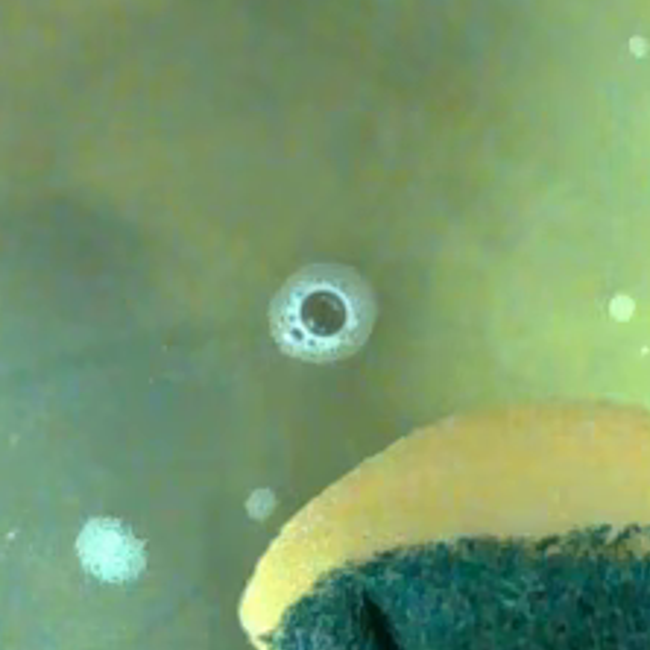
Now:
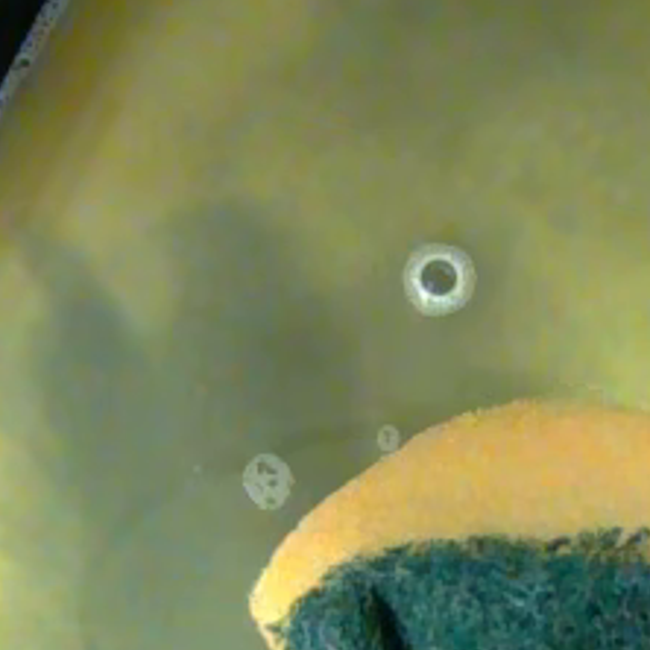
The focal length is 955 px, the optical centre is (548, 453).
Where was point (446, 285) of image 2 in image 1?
[333, 323]
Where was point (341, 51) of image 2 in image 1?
[212, 3]
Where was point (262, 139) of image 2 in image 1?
[104, 115]
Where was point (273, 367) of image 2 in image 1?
[120, 413]
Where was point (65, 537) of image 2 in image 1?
out of view
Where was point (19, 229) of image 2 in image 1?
out of view
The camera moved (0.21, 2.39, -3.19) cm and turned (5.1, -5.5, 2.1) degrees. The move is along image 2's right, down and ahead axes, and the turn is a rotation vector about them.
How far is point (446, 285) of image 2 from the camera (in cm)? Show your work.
In image 1: (333, 323)
Lens distortion: small
With the camera's turn undone = (333, 323) rotated by (-5.1, 5.5, -2.1) degrees = (426, 416)
Parallax in y = 416 - 285 = 131 px
Pixels from centre = 416 - 453 = -37 px
Depth = (focal length × move down - pixels from centre × move ahead) / parallax = (955 × 2.39 - (-37) × (-3.19)) / 131 = (2282.45 - 118.03) / 131 = 2164.42 / 131 = 16.5 cm
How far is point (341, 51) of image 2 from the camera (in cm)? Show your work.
In image 1: (212, 3)
Lens distortion: small
With the camera's turn undone = (212, 3) rotated by (-5.1, 5.5, -2.1) degrees = (308, 124)
Parallax in y = 124 - 51 = 73 px
Pixels from centre = 124 - 453 = -329 px
Depth = (focal length × move down - pixels from centre × move ahead) / parallax = (955 × 2.39 - (-329) × (-3.19)) / 73 = (2282.45 - 1049.51) / 73 = 1232.94 / 73 = 16.9 cm
